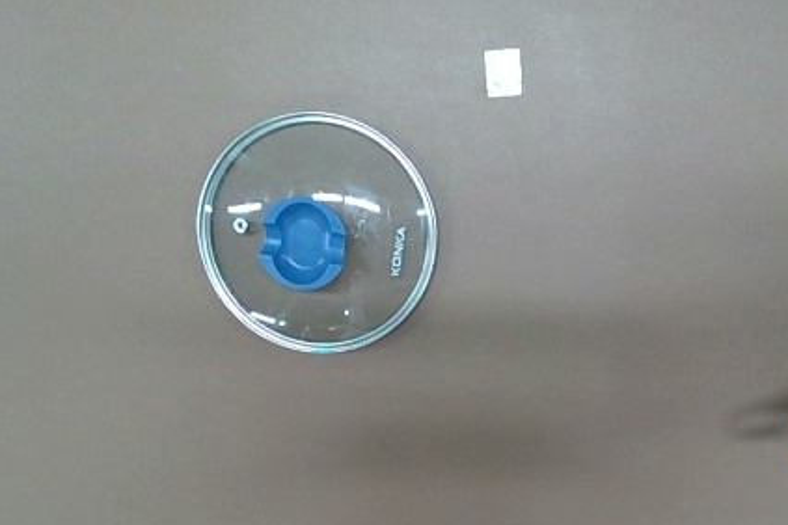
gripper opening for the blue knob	54 mm
